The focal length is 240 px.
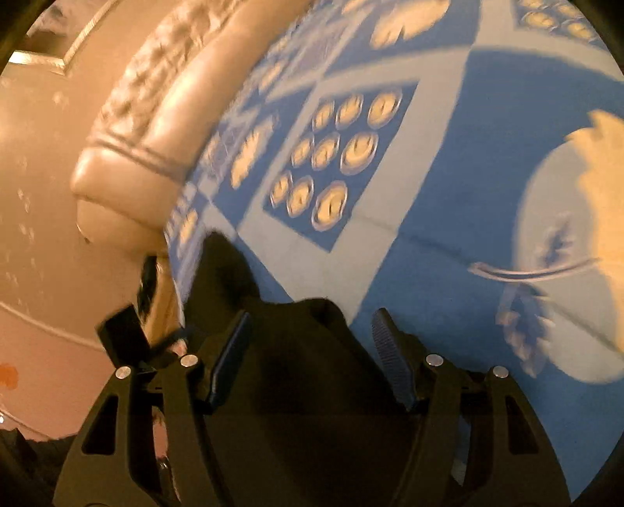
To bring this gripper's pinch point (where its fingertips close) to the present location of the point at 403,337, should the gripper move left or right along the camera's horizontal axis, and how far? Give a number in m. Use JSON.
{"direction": "right", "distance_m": 0.036}

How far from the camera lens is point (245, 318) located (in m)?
0.106

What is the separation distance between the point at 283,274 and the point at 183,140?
0.855m

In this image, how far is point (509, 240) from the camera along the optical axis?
0.081m

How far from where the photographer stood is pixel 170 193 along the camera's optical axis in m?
0.818

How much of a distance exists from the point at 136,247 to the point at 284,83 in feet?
3.163

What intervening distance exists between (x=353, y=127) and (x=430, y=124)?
81 millimetres

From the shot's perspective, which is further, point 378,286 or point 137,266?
point 137,266

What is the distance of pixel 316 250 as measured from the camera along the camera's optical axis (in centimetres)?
18.6

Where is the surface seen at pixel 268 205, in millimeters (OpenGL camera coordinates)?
(-51, 55, -277)

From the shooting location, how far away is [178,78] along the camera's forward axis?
2.169 feet

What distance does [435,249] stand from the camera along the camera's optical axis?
0.111 m

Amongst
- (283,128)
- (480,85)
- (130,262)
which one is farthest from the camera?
(130,262)

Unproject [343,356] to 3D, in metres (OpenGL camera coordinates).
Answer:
(0.019, -0.063, -0.133)

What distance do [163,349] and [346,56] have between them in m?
0.469

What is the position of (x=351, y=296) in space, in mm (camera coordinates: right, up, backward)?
(25, -28, -146)

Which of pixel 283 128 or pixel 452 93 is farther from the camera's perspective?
pixel 283 128

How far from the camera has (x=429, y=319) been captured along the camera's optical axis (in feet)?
0.339

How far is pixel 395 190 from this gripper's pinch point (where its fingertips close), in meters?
0.092

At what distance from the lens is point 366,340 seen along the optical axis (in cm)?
12.8

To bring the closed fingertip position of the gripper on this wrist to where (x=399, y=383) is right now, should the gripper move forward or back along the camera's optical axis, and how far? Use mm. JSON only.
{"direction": "back", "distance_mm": 57}

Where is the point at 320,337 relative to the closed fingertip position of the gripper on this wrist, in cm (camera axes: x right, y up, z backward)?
(0.5, -1.9, -1.9)

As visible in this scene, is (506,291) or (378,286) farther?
(378,286)

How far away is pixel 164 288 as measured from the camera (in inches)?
32.02

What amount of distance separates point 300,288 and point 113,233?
1091 millimetres

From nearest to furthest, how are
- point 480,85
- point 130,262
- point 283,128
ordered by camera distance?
1. point 480,85
2. point 283,128
3. point 130,262

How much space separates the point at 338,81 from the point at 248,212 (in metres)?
0.213
